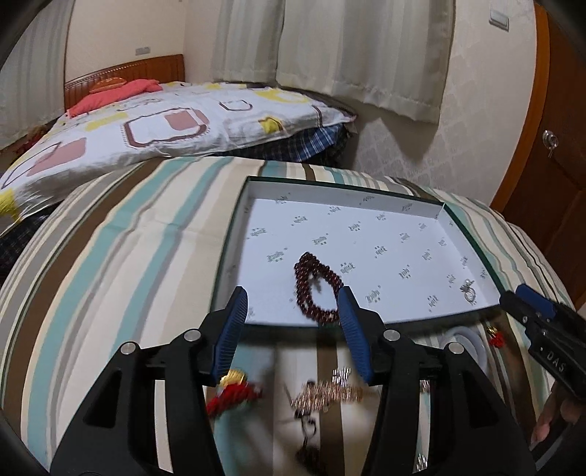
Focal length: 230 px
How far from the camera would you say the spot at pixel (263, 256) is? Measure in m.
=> It's about 0.236 m away.
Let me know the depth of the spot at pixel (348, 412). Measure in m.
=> Around 0.126 m.
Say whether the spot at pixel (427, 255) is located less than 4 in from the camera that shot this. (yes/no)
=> no
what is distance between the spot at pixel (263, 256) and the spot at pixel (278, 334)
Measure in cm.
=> I'd say 9.4 cm.
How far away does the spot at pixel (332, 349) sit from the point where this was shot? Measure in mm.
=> Maybe 168 mm.
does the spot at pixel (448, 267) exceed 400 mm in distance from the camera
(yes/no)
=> no
